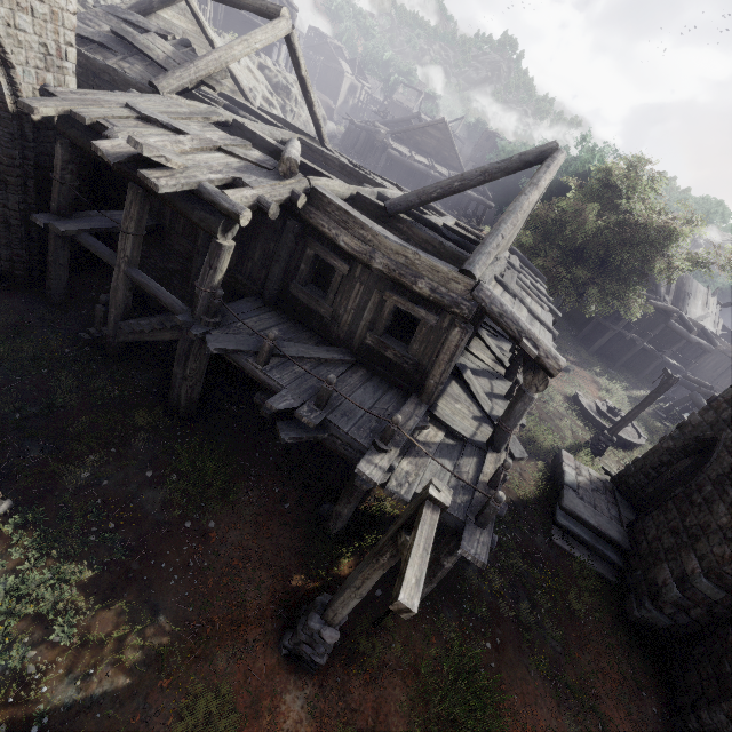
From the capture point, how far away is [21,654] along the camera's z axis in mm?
5121

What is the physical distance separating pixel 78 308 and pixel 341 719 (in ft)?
37.6

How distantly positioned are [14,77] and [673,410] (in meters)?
34.7

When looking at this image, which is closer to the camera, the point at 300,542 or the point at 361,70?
the point at 300,542

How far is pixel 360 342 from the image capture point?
357 inches

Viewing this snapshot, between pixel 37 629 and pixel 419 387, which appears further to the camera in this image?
pixel 419 387

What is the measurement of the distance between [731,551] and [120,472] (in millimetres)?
14172

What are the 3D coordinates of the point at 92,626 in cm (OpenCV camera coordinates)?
(-425, 404, 568)

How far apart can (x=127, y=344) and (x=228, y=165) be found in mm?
5674

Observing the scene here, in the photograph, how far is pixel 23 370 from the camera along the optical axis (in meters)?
8.19

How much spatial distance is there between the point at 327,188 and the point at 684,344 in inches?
1354

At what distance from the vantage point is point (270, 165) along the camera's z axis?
8.19 meters

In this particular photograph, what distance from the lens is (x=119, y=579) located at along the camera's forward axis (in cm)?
625

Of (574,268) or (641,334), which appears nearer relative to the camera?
(574,268)

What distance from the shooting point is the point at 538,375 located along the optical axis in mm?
7867

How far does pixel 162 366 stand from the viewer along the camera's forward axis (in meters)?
10.1

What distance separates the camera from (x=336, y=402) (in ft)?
25.4

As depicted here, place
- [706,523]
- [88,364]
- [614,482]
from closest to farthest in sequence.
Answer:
[88,364] → [706,523] → [614,482]

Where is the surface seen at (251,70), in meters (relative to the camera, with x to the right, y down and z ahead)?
(-8.05, -20.70, 25.62)

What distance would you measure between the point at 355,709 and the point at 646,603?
8.69 m

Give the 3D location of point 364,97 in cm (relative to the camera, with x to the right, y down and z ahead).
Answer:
(-34, -5331, 7275)

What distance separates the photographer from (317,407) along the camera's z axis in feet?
24.2

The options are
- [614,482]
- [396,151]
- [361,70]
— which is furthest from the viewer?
[361,70]
